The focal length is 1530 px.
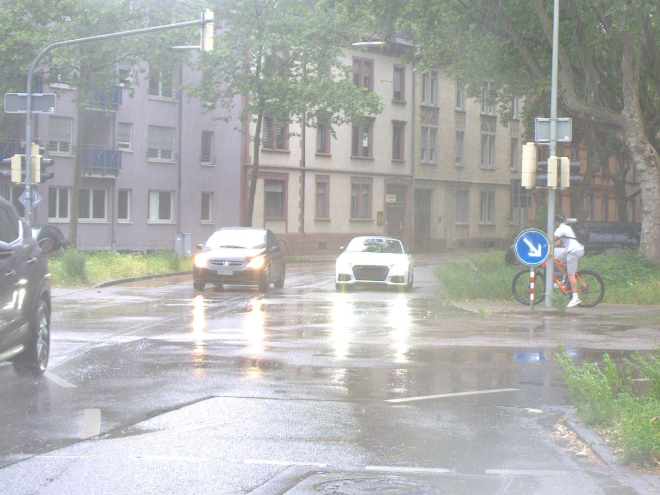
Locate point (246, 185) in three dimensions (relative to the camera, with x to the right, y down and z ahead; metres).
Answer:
(-3.98, -2.95, 72.48)

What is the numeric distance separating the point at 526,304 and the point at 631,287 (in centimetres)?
596

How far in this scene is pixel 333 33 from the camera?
6299 centimetres

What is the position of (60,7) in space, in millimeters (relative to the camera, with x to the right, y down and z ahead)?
(-9331, -8253, 53039)

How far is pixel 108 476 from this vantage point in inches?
337

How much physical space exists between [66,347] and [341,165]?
6531cm

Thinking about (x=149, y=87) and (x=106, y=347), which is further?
(x=149, y=87)

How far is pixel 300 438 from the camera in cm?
1037

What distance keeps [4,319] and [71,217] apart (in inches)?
2027

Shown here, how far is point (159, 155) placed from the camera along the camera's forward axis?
67.0 m

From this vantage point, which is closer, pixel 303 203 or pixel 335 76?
pixel 335 76

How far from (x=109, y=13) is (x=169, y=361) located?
3685cm

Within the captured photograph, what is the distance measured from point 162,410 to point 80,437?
4.70 feet

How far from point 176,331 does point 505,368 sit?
953cm

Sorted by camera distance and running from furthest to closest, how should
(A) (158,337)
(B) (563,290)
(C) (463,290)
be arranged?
(C) (463,290)
(B) (563,290)
(A) (158,337)

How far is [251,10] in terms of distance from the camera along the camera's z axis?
7204 centimetres

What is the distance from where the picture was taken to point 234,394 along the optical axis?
1258 centimetres

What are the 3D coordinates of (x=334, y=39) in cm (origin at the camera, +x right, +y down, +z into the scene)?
(21, -880, 6492)

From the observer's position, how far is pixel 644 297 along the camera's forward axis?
32.0m

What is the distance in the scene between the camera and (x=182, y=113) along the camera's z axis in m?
68.3

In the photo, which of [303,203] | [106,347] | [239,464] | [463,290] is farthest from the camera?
[303,203]

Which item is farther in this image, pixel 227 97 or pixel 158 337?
pixel 227 97

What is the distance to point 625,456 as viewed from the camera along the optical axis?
31.6ft
